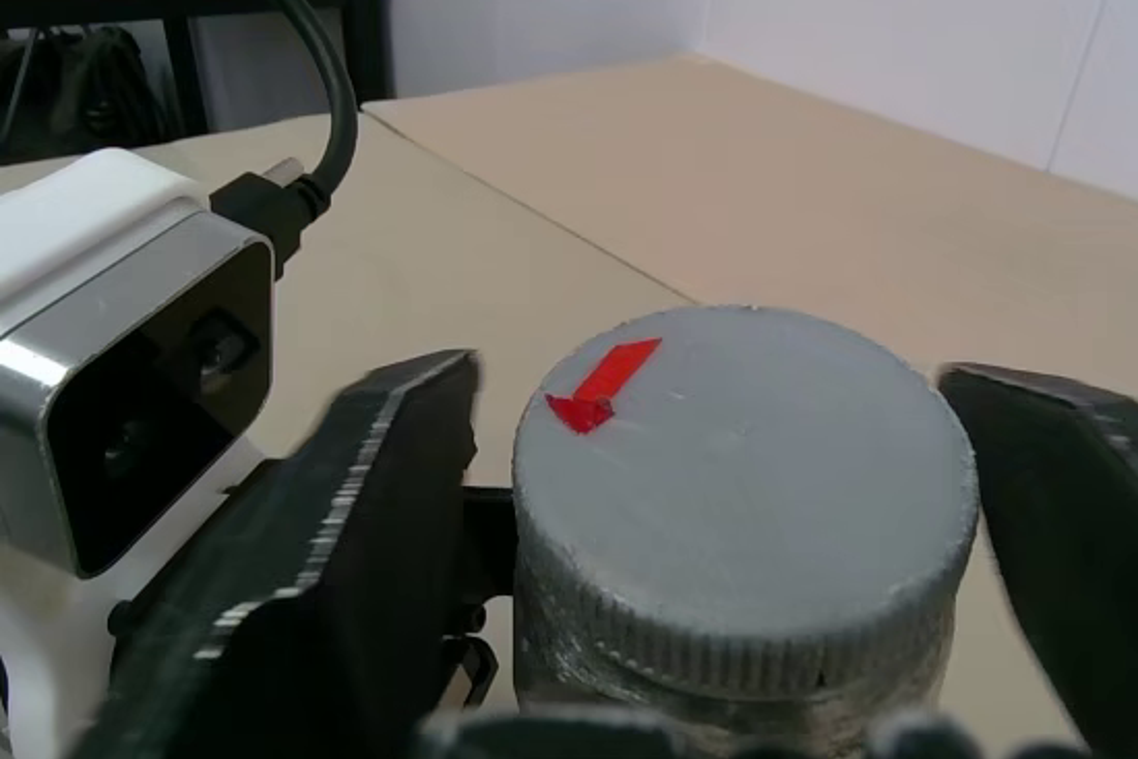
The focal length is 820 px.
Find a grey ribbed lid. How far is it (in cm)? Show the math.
Pixel: (756, 536)
Endpoints: (516, 502), (975, 502)
Size in pixels = 975 − 516 = 459 px
True size ≈ 4.3 cm
Distance from the camera = focal length × true size ÷ size in pixels = 820 × 4.3 ÷ 459 = 7.7 cm
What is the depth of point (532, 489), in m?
0.075
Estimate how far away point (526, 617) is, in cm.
8.4
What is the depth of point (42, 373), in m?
0.096
